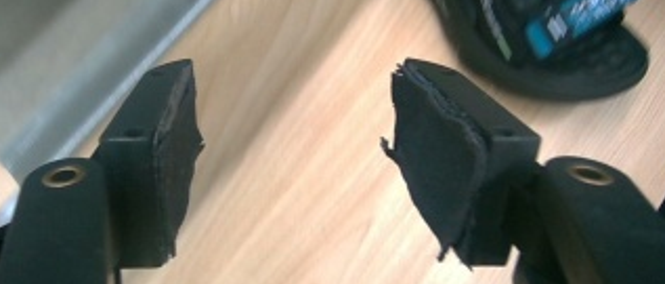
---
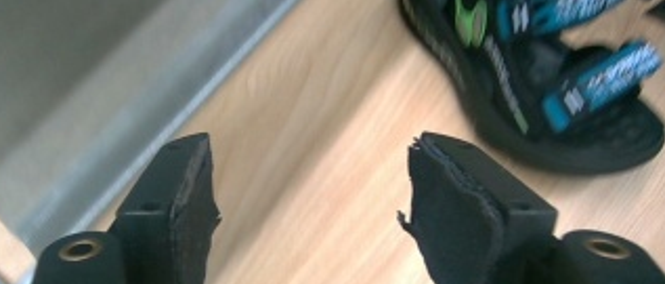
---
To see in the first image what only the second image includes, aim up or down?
up
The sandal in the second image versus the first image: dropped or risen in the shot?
dropped
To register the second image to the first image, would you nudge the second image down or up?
up
